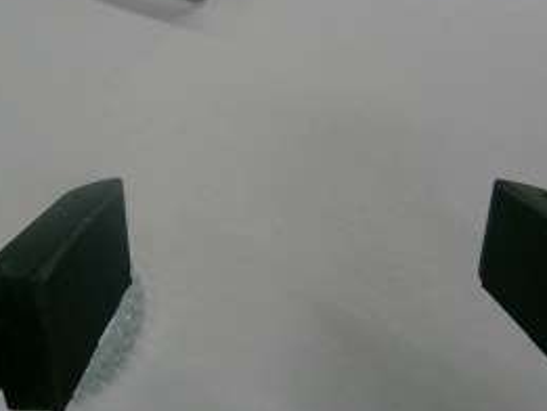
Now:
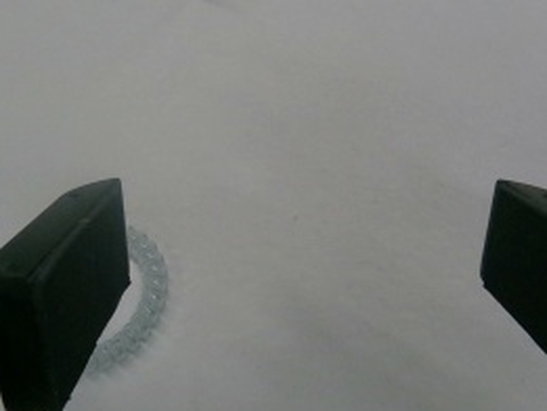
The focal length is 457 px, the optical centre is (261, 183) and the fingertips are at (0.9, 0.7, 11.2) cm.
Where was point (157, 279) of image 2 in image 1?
[132, 298]
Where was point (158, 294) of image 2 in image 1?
[132, 315]
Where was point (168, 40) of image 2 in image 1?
[151, 66]
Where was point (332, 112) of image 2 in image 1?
[315, 125]
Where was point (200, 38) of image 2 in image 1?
[182, 63]
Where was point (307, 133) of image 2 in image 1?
[290, 146]
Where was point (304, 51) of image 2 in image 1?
[287, 70]
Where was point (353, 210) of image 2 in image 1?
[338, 221]
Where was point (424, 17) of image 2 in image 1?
[408, 33]
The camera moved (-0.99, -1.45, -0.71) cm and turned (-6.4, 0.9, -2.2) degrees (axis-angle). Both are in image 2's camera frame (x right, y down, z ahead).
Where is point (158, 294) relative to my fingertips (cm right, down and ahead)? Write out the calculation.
Match in image 1: (132, 315)
Lens distortion: small
Corrected for the turn = (132, 315) rotated by (6.4, -0.9, 2.2) degrees = (124, 257)
Disparity in y = 257 - 294 = -37 px
Pixels from centre = 257 - 183 = 74 px
Depth = (focal length * move down - pixels from centre * move ahead) / disparity = (457 * (-1.45) - 74 * (-0.71)) / (-37) = (-662.65 - (-52.54)) / (-37) = -610.11 / (-37) = 16.5 cm
Right of the camera = (x - centre x) * depth / focal length = (158 - 261) * 16.5 / 457 = -3.7 cm
Down from the camera = (y - centre y) * depth / focal length = (294 - 183) * 16.5 / 457 = 4.0 cm
From the fingertips = (right, down, depth) - fingertips = (-3.7, 4.0, 16.5) - (0.9, 0.7, 11.2) = (-4.6, 3.3, 5.3) cm
Is that point where the fingertips would close? no
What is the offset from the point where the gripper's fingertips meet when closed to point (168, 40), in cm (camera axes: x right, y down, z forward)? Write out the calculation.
Match in image 1: (151, 66)
Lens distortion: small
Corrected for the turn = (151, 66) rotated by (6.4, -0.9, 2.2) degrees = (145, 5)
Disparity in y = 5 - 40 = -35 px
Pixels from centre = 5 - 183 = -178 px
Depth = (focal length * move down - pixels from centre * move ahead) / disparity = (457 * (-1.45) - (-178) * (-0.71)) / (-35) = (-662.65 - 126.38) / (-35) = -789.03 / (-35) = 22.5 cm
Right of the camera = (x - centre x) * depth / focal length = (168 - 261) * 22.5 / 457 = -4.6 cm
Down from the camera = (y - centre y) * depth / focal length = (40 - 183) * 22.5 / 457 = -7.0 cm
From the fingertips = (right, down, depth) - fingertips = (-4.6, -7.0, 22.5) - (0.9, 0.7, 11.2) = (-5.5, -7.7, 11.3) cm
Is that point where the fingertips would close? no
